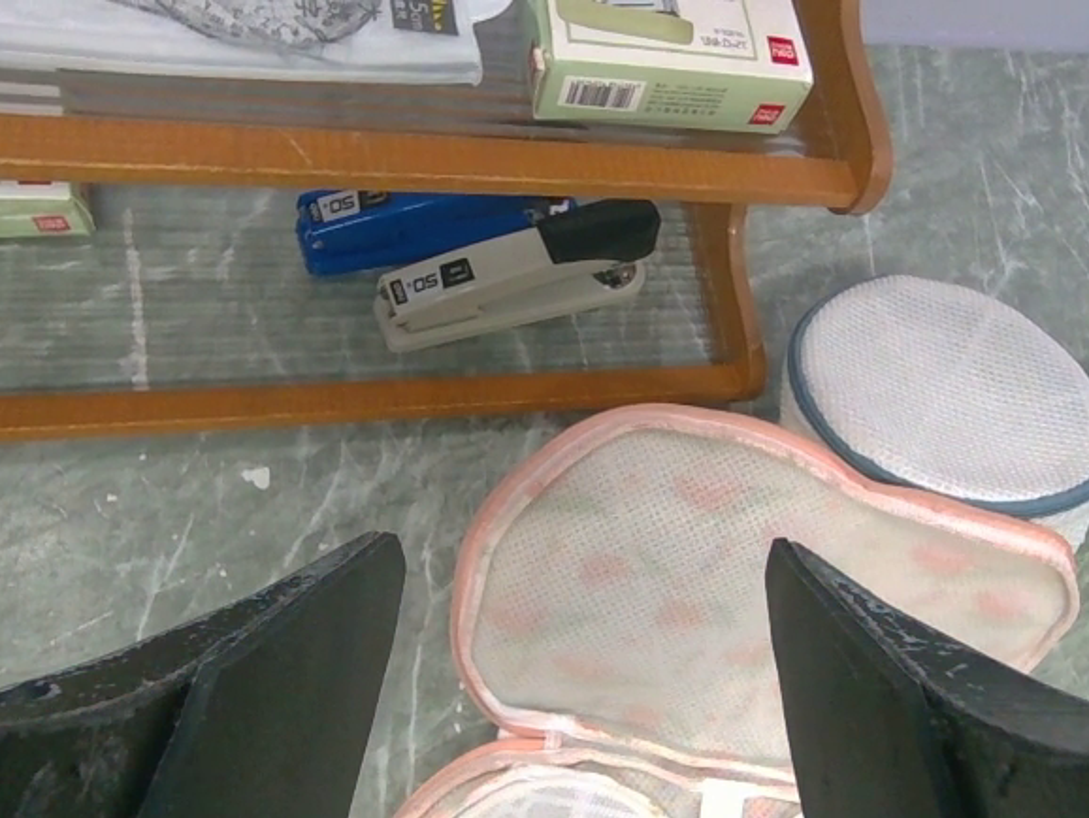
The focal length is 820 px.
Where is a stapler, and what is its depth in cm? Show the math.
Pixel: (560, 268)
Edge pixels: (375, 312), (655, 239)
Apparent span = √((655 - 375)² + (312 - 239)²) = 289 px
True span ≈ 14.9 cm
Depth = focal length · true span / apparent span = 820 · 14.9 / 289 = 42.3 cm
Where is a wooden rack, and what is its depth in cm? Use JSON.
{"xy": [404, 140], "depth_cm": 29.3}
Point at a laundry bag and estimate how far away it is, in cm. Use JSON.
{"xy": [937, 387], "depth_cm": 40.6}
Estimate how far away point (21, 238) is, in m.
0.392
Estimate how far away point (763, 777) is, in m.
0.417
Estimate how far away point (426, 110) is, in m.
0.301
